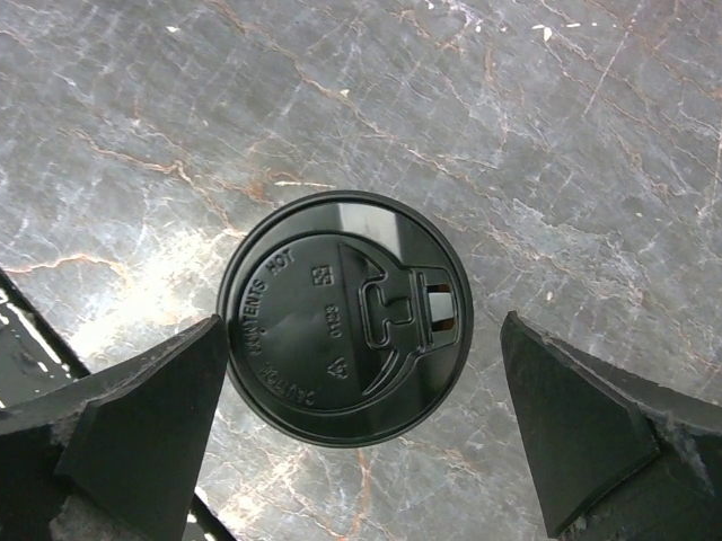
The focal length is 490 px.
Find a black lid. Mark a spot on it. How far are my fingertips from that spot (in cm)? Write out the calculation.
Where the fingertips would meet: at (363, 327), depth: about 15.0 cm
Black lid: at (345, 309), depth: about 15.9 cm
Forward = object depth - fingertip depth = 15.9 - 15.0 = 0.9 cm
Right of the fingertips: about -0.6 cm
Down from the fingertips: about -0.5 cm
Total distance = sqrt(forward^2 + right^2 + down^2) = sqrt(0.9^2 + (-0.6)^2 + (-0.5)^2) = 1.2 cm
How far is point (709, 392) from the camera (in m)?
0.29
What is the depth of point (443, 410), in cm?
28.0
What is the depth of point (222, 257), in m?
0.28
